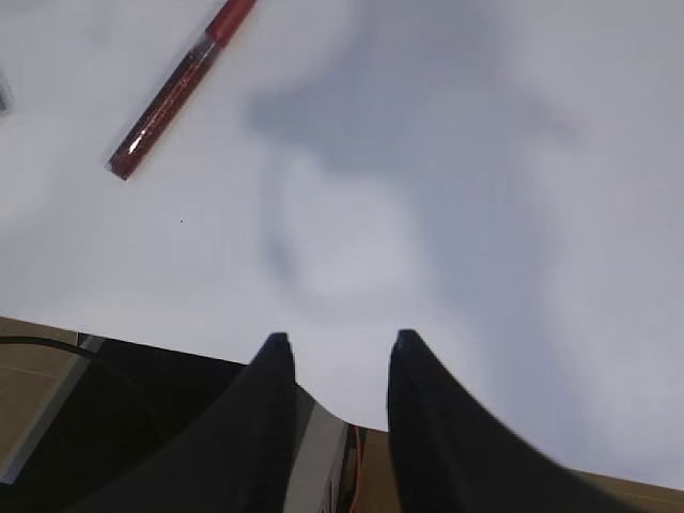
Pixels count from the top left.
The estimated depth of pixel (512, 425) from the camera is 32.0 cm.
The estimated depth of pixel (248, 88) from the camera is 30.8 cm.
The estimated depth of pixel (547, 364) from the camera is 31.5 cm.
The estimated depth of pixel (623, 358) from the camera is 31.2 cm.
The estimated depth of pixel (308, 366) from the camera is 32.4 cm.
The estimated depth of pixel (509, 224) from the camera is 30.7 cm.
